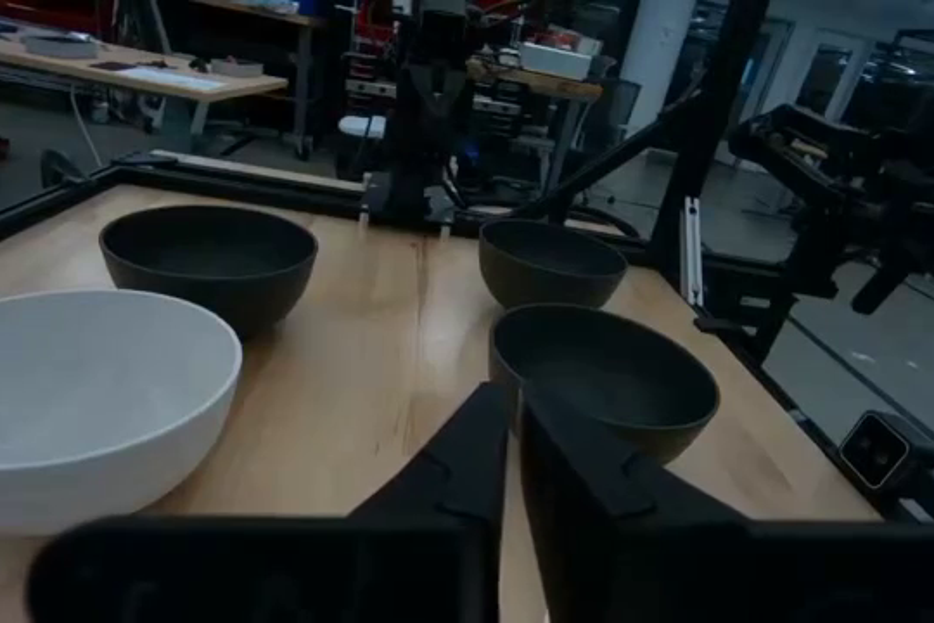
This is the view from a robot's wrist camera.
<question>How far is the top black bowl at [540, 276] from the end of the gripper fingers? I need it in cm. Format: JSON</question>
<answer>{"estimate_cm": 38.9}</answer>
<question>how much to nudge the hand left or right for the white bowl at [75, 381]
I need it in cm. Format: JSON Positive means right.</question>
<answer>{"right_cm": -22.8}</answer>
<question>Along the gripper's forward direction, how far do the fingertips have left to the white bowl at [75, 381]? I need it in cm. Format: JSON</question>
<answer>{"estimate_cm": 17.9}</answer>
